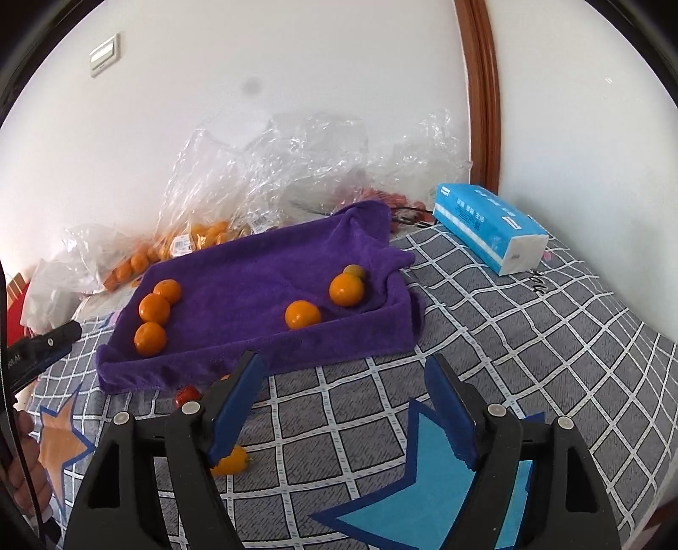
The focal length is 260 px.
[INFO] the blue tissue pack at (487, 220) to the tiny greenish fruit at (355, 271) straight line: 17 cm
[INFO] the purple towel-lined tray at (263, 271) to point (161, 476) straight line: 27 cm
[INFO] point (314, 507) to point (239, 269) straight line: 30 cm
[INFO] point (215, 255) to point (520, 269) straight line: 41 cm
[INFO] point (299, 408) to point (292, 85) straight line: 51 cm
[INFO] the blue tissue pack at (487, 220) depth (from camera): 26 cm
